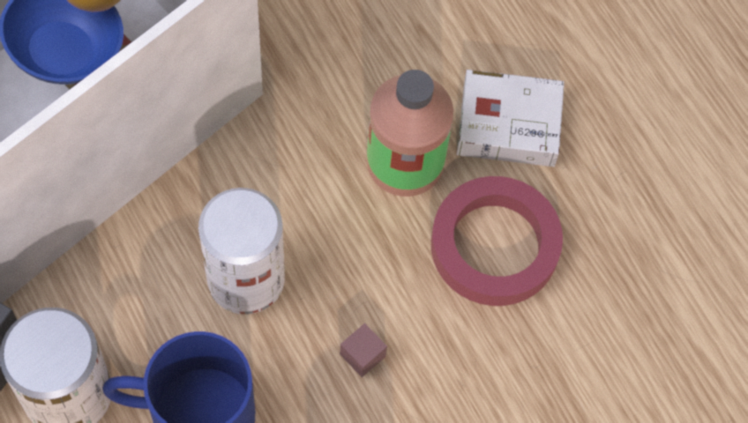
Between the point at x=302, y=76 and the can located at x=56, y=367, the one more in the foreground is the can located at x=56, y=367.
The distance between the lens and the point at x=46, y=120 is 3.8 feet.
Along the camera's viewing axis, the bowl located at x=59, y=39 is 4.4 feet out.
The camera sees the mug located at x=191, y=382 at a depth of 4.3 feet.
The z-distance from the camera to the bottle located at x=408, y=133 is 4.2 feet.
